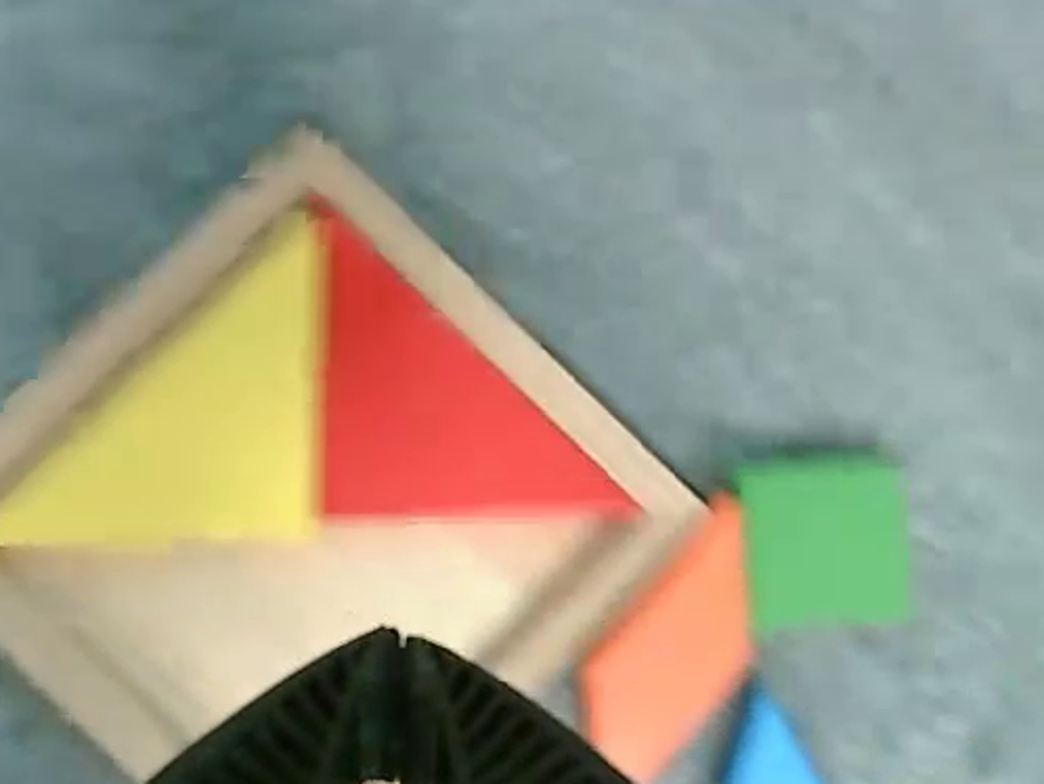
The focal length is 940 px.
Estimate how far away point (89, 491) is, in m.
0.191
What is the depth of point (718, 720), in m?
0.205
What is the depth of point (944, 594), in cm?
20.9
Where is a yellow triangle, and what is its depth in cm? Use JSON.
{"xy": [200, 449], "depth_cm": 19.3}
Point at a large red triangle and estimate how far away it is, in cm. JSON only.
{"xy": [428, 432], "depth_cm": 19.6}
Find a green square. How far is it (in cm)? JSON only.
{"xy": [824, 516], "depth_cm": 19.9}
